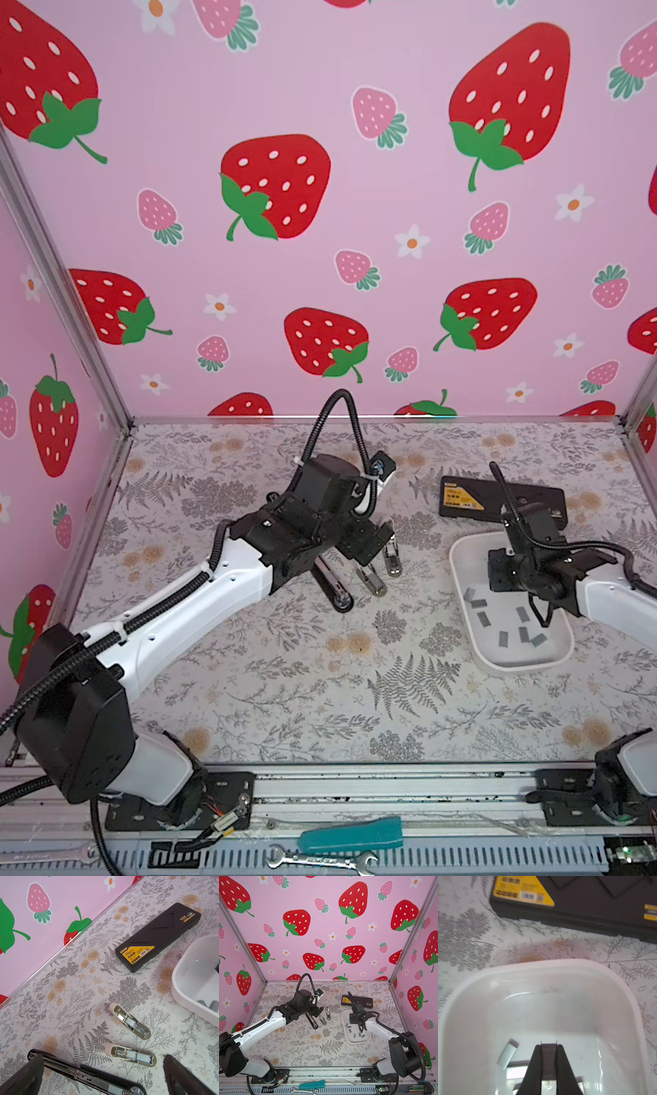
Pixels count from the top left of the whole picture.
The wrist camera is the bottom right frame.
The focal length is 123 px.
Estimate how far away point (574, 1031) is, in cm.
15.5
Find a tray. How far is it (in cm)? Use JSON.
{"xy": [566, 965], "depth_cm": 10.3}
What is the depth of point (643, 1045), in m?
0.09
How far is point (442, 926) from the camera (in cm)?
18.2
